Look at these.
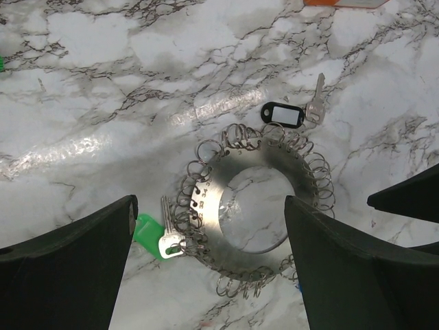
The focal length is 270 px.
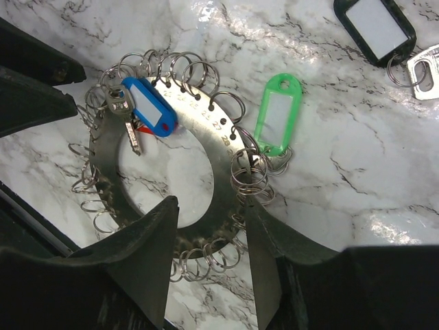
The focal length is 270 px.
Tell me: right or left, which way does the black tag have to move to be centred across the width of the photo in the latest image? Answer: left
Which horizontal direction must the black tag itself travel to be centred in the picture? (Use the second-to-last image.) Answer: left
